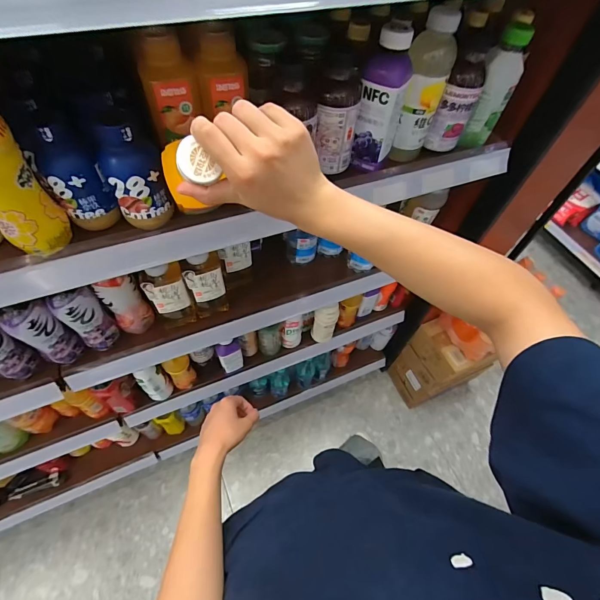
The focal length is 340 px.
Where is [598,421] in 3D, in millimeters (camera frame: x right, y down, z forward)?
(175, 71, 199)

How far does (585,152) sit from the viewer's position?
0.748m

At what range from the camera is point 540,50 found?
567 millimetres

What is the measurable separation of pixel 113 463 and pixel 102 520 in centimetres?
21.3

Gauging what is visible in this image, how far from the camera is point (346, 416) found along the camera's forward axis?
1511 mm

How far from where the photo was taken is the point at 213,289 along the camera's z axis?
2.167 ft

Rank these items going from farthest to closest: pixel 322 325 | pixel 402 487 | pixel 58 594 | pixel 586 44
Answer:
pixel 58 594
pixel 322 325
pixel 586 44
pixel 402 487

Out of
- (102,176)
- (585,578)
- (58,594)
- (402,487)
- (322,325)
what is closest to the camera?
(585,578)

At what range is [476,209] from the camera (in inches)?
31.08

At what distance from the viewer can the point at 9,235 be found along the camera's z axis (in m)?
0.388

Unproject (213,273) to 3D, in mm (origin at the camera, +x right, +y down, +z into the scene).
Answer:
(-161, -49, 636)

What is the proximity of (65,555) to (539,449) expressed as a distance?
61.73 inches

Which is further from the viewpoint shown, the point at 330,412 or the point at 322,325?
the point at 330,412

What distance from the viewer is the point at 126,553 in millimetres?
1192

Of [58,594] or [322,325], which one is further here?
[58,594]

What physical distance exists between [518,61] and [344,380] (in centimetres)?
125.8

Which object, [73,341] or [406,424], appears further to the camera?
[406,424]

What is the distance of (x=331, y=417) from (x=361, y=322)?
1.873 ft

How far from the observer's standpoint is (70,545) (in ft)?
3.908

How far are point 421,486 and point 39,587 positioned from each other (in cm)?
150.2

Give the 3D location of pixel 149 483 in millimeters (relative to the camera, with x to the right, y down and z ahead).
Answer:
(-588, 718, 1333)

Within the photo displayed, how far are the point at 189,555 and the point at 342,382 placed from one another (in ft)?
3.976

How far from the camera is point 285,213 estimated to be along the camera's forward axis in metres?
0.306
